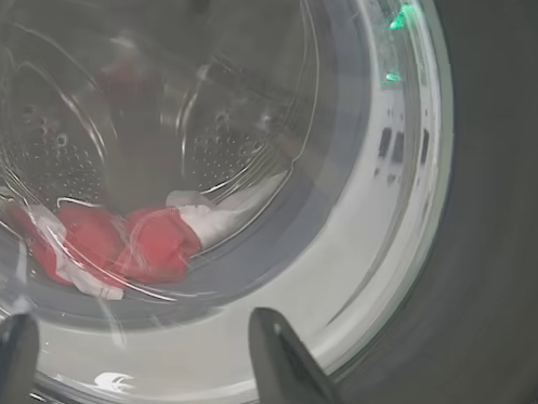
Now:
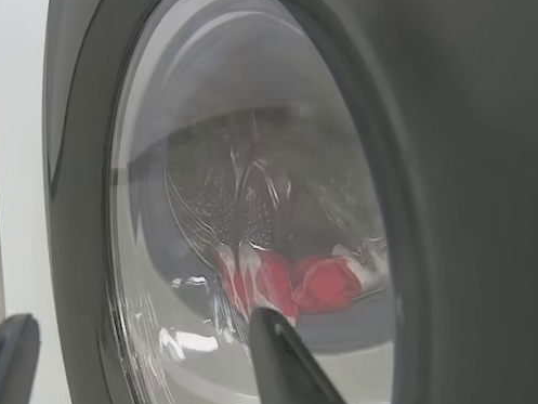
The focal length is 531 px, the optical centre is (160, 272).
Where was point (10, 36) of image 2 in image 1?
out of view
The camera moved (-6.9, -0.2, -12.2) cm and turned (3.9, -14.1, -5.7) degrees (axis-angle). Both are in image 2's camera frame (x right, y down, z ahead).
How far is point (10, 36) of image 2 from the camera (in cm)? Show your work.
Same point in image 1: out of view, so can't triangulate
Depth ≈ 43.4 cm
